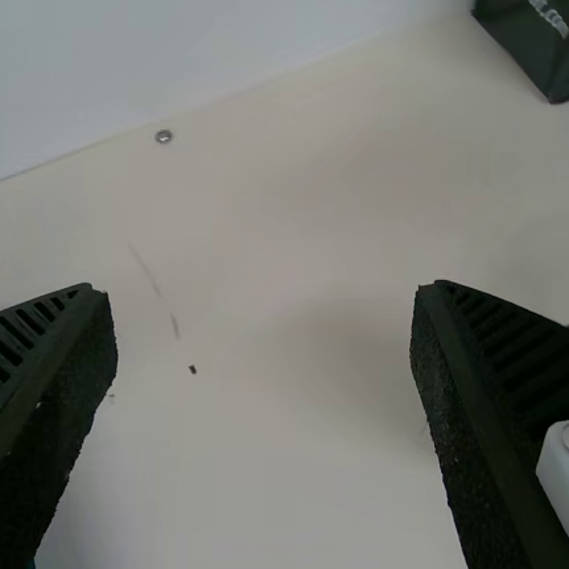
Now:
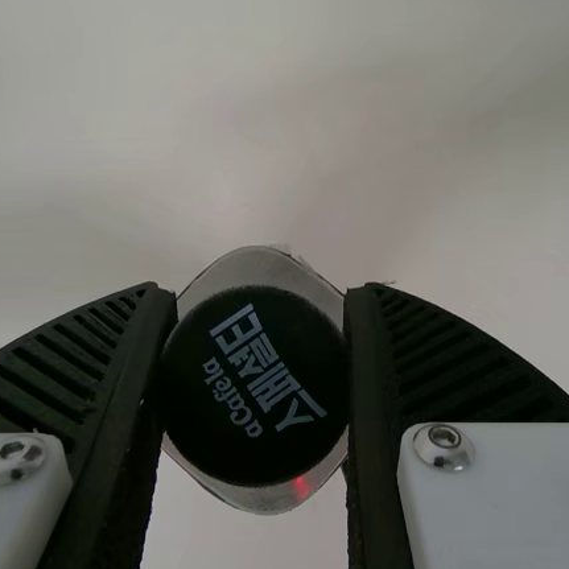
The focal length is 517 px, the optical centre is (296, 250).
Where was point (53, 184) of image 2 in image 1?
[296, 298]
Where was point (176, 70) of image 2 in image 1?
[371, 205]
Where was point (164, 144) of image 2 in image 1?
[373, 260]
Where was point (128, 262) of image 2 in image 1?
[364, 352]
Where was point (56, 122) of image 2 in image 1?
[290, 253]
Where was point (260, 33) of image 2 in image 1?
[427, 171]
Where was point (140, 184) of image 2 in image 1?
[361, 291]
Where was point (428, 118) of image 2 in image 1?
out of view
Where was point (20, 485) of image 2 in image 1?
on the gripper
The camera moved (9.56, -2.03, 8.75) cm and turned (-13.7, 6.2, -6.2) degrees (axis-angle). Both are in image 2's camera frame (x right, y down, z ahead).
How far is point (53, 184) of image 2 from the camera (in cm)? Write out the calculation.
Same point in image 1: (296, 298)
Lens distortion: small
Without the rotation = (296, 298) rotated by (13.7, -6.2, 6.2) degrees = (241, 170)
Disparity in x = 241 - 53 = 188 px
Pixels from centre = 241 - 296 = -55 px
Depth = (focal length × move right - pixels from centre × move ahead) / disparity = (517 × 9.56 - (-55) × 8.75) / 188 = (4942.52 - (-481.25)) / 188 = 5423.77 / 188 = 28.8 cm
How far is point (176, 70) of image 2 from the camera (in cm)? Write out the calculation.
Same point in image 1: (371, 205)
Lens distortion: small
Without the rotation = (371, 205) rotated by (13.7, -6.2, 6.2) degrees = (328, 82)
Disparity in x = 328 - 176 = 152 px
Pixels from centre = 328 - 296 = 32 px
Depth = (focal length × move right - pixels from centre × move ahead) / disparity = (517 × 9.56 - 32 × 8.75) / 152 = (4942.52 - 280) / 152 = 4662.52 / 152 = 30.7 cm
